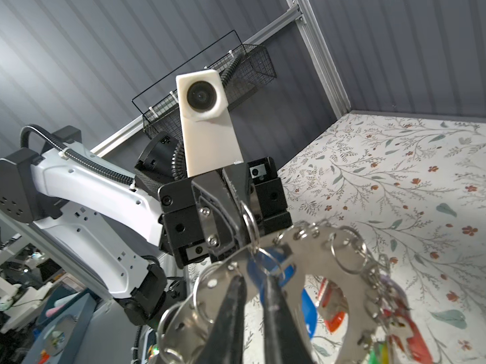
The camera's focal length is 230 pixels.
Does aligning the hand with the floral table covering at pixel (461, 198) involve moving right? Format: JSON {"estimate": true}
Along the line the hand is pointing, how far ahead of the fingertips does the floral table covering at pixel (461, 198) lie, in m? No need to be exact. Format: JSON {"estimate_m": 0.24}
